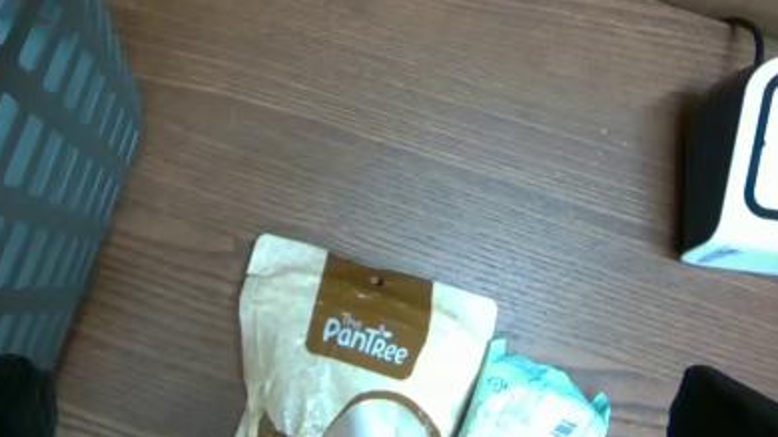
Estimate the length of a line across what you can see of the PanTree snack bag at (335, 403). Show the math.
Real size ≈ 12.2 cm
Edge pixels: (246, 381), (452, 432)
Size in pixels = √((452 − 246)² + (432 − 381)²) = 212 px
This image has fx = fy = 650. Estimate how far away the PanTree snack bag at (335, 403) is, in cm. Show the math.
Depth = focal length × real size / size in pixels = 650 × 12.2 / 212 = 37.4 cm
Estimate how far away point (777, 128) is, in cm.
35.9
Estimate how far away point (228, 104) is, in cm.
42.6
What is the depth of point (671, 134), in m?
0.440
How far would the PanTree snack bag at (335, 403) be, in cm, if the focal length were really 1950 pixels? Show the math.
Depth = focal length × real size / size in pixels = 1950 × 12.2 / 212 = 112.2 cm
